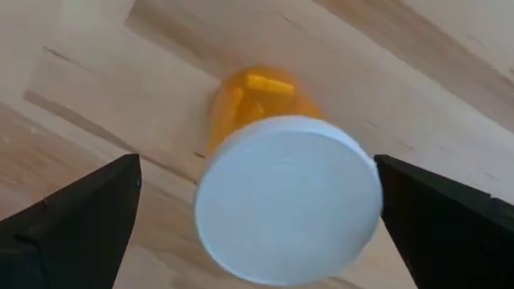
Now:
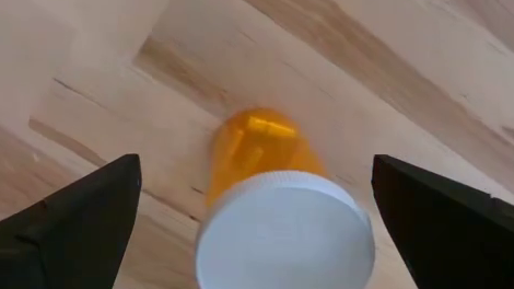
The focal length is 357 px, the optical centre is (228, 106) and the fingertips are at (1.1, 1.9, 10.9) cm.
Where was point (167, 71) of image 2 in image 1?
[161, 33]
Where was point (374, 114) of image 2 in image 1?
[376, 64]
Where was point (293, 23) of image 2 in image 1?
out of view
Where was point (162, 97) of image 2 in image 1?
[157, 61]
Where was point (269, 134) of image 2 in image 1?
[268, 92]
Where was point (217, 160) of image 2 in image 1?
[216, 122]
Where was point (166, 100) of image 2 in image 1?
[162, 63]
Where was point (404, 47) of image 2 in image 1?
out of view
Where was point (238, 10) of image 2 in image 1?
out of view
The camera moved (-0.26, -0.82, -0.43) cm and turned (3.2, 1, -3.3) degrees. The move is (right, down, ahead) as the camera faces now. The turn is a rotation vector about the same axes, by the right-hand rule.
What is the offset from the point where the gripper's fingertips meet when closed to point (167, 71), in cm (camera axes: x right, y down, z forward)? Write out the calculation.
Match in image 1: (161, 33)
Lens distortion: small
Without the rotation = (161, 33) rotated by (-3.2, -1, 3.3) degrees = (159, 49)
Disparity in y = 49 - 71 = -22 px
Pixels from centre = 49 - 106 = -57 px
Depth = (focal length * move down - pixels from centre * move ahead) / disparity = (357 * (-0.82) - (-57) * (-0.43)) / (-22) = (-292.74 - 24.51) / (-22) = -317.25 / (-22) = 14.4 cm
Right of the camera = (x - centre x) * depth / focal length = (167 - 228) * 14.4 / 357 = -2.5 cm
Down from the camera = (y - centre y) * depth / focal length = (71 - 106) * 14.4 / 357 = -1.4 cm
From the fingertips = (right, down, depth) - fingertips = (-2.5, -1.4, 14.4) - (1.1, 1.9, 10.9) = (-3.6, -3.3, 3.5) cm
Between the fingers? no
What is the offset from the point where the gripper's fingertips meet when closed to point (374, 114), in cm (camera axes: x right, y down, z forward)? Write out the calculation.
Match in image 1: (376, 64)
Lens distortion: small
Without the rotation = (376, 64) rotated by (-3.2, -1, 3.3) degrees = (370, 93)
Disparity in y = 93 - 114 = -21 px
Pixels from centre = 93 - 106 = -13 px
Depth = (focal length * move down - pixels from centre * move ahead) / disparity = (357 * (-0.82) - (-13) * (-0.43)) / (-21) = (-292.74 - 5.59) / (-21) = -298.33 / (-21) = 14.2 cm
Right of the camera = (x - centre x) * depth / focal length = (374 - 228) * 14.2 / 357 = 5.8 cm
Down from the camera = (y - centre y) * depth / focal length = (114 - 106) * 14.2 / 357 = 0.3 cm
From the fingertips = (right, down, depth) - fingertips = (5.8, 0.3, 14.2) - (1.1, 1.9, 10.9) = (4.7, -1.6, 3.3) cm
Between the fingers? no
